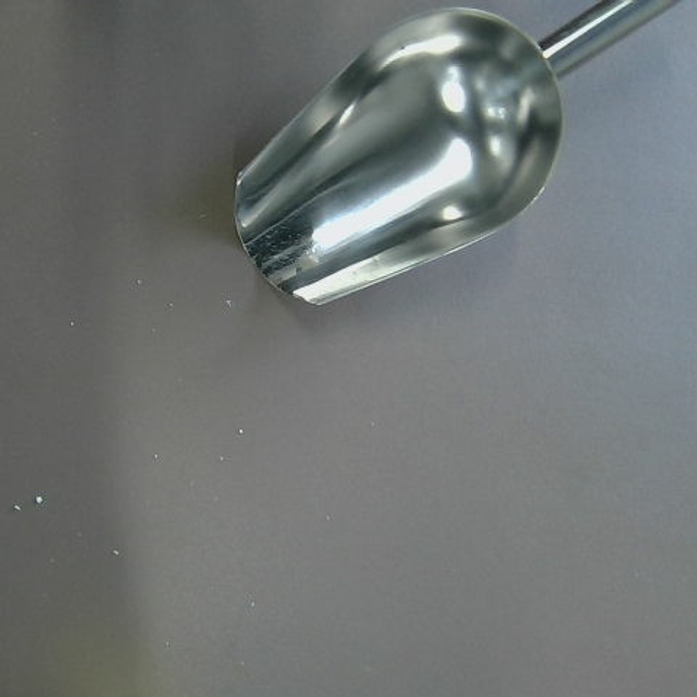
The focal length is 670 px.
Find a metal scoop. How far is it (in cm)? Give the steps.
Location: (401, 154)
Edges: (380, 39), (529, 203)
Apparent size = sqrt((529 - 380)^2 + (203 - 39)^2) = 222 px
Physical size ≈ 9.8 cm
Depth = focal length * physical size / apparent size = 670 * 9.8 / 222 = 29.6 cm
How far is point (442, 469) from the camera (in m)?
0.338
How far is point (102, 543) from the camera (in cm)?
32.9
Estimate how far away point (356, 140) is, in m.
0.298
